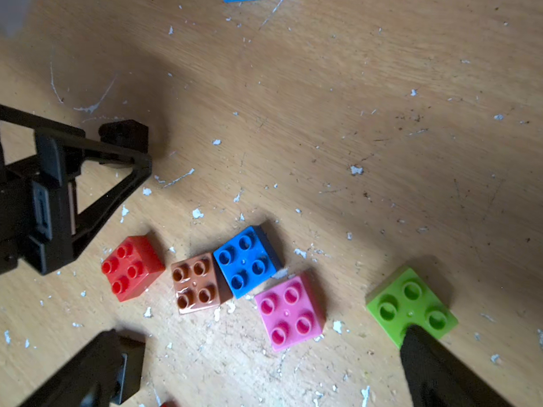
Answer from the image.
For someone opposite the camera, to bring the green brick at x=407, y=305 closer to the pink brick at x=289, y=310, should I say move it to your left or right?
Right.
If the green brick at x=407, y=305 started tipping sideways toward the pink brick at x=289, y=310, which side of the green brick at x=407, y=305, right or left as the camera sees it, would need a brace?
Left.
